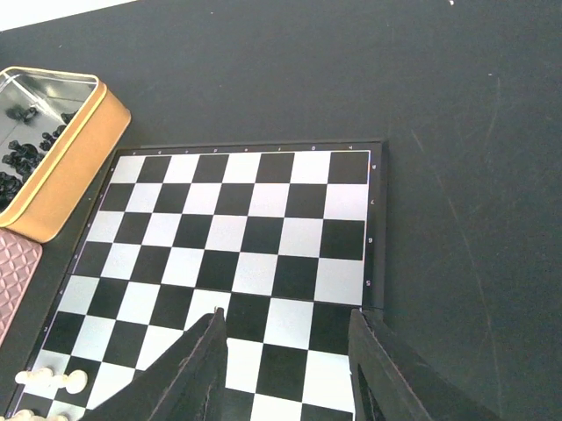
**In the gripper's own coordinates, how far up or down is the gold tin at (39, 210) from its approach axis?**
down by 7.2cm

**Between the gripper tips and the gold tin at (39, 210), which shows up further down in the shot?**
the gripper tips

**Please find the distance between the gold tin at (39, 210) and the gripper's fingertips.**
33.5cm

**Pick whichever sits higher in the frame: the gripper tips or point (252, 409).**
the gripper tips

